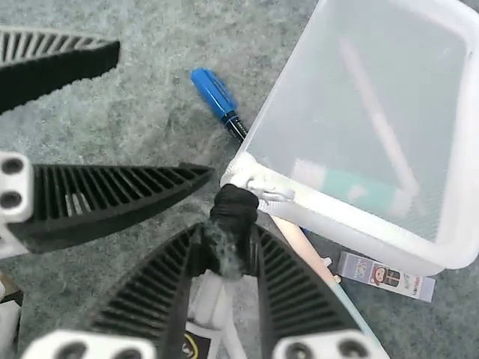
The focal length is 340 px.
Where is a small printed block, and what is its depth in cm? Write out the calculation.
Pixel: (382, 276)
Edges: (338, 262), (432, 290)
Size in pixels = √((432 - 338)² + (290 - 262)²) = 98 px
Physical size ≈ 6.5 cm
Depth = focal length · physical size / size in pixels = 340 · 6.5 / 98 = 22.6 cm
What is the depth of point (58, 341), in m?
0.072
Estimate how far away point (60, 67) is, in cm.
13.3
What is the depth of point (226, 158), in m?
0.246
